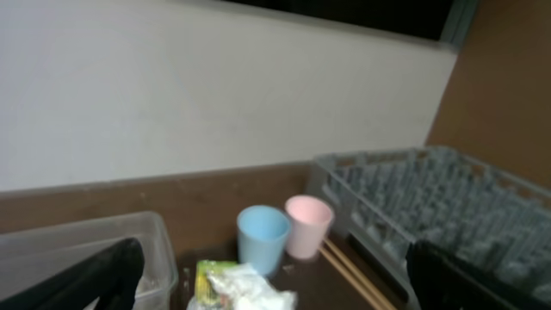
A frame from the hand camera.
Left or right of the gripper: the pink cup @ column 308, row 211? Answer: right
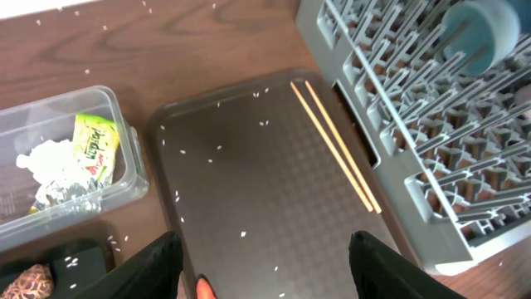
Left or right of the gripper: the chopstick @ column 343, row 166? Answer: right
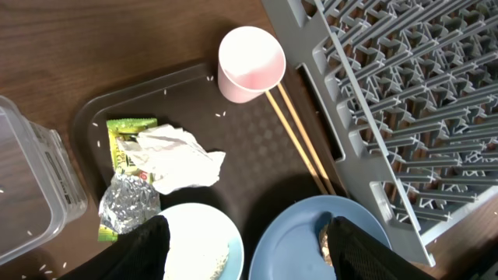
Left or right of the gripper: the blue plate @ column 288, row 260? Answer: right
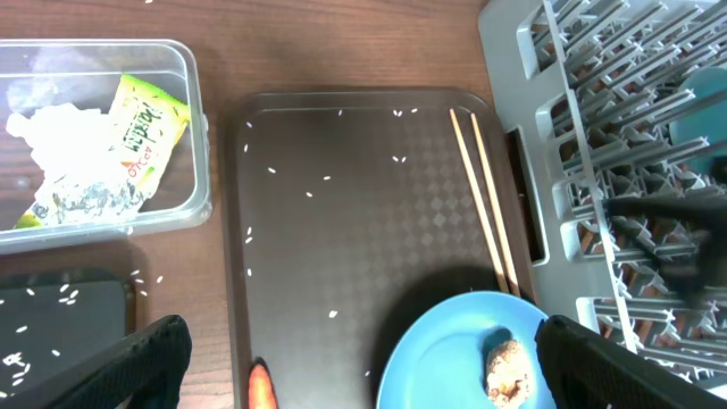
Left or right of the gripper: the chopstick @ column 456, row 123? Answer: right
